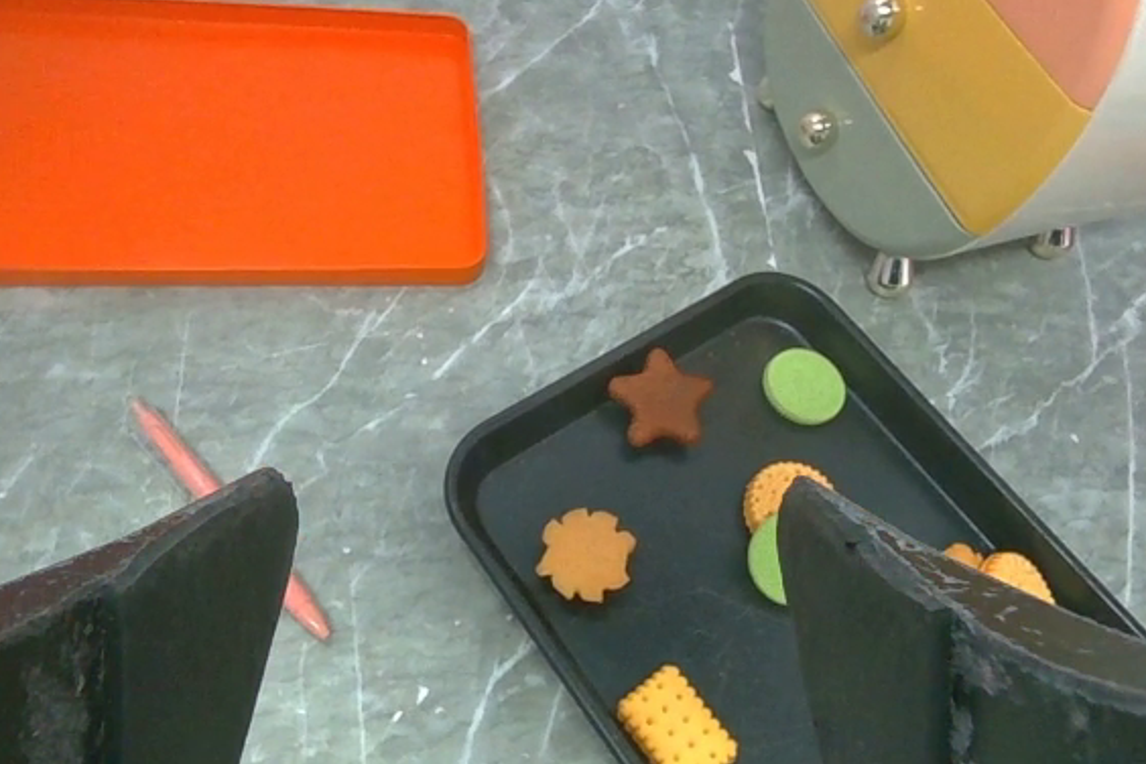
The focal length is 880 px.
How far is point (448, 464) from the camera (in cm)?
39.6
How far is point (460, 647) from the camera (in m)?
0.380
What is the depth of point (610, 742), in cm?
34.6
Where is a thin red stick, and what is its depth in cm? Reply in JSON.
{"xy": [181, 458], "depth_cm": 39.6}
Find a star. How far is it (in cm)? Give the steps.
Position in the image: (661, 395)
Edge pixels: (612, 399), (710, 394)
Apparent size = √((710 - 612)² + (399 - 394)²) = 98 px
Actual size ≈ 4.9 cm
Depth = focal length · actual size / apparent size = 880 · 4.9 / 98 = 44.0 cm
